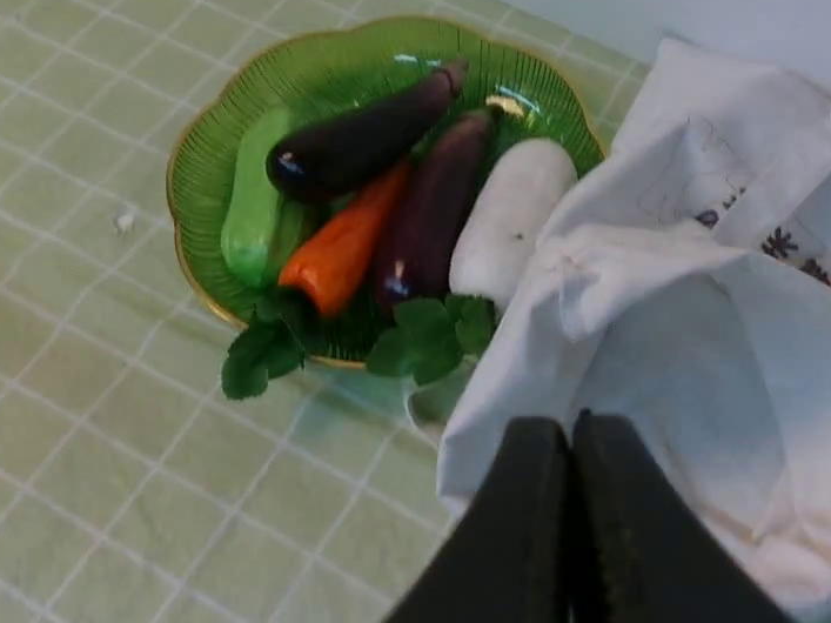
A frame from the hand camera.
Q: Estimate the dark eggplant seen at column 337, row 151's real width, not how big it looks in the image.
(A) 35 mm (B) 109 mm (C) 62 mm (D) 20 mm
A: (A) 35 mm
